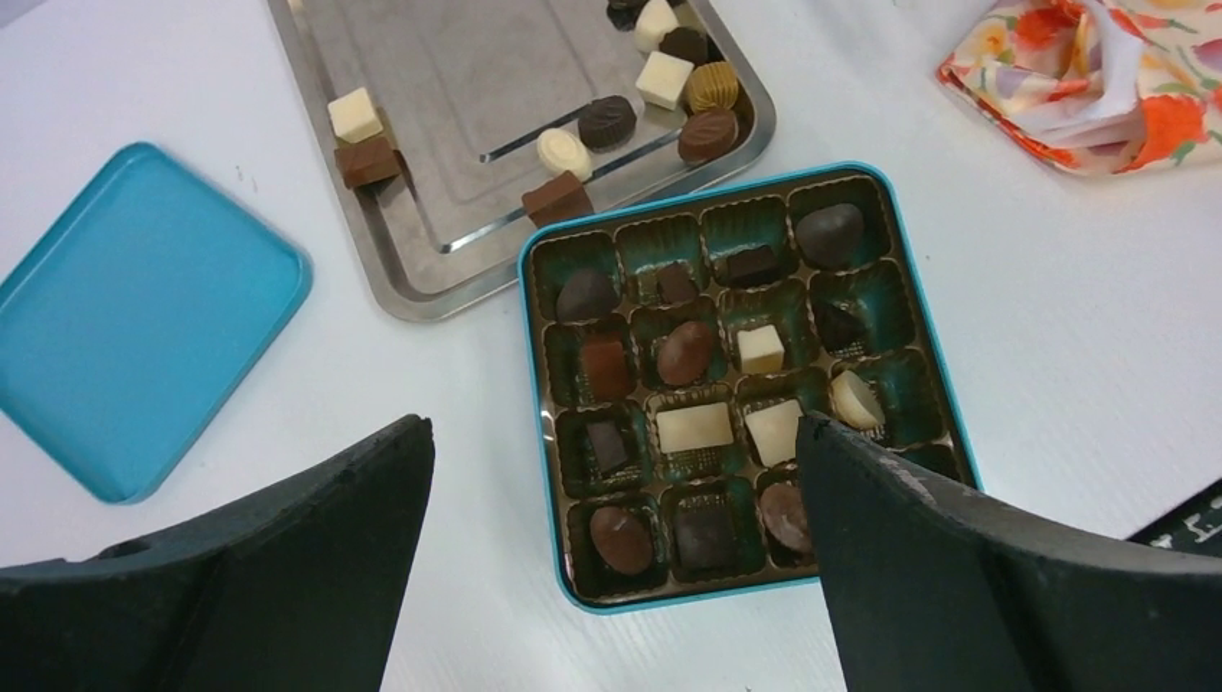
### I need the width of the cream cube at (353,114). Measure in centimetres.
2.9 centimetres

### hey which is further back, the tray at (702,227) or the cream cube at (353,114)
the cream cube

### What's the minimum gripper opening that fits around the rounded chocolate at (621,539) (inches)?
1.0 inches

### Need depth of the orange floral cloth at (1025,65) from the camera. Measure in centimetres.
33.8 centimetres

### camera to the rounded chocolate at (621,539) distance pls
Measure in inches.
11.8 inches

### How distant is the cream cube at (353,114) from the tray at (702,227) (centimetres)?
24.1 centimetres

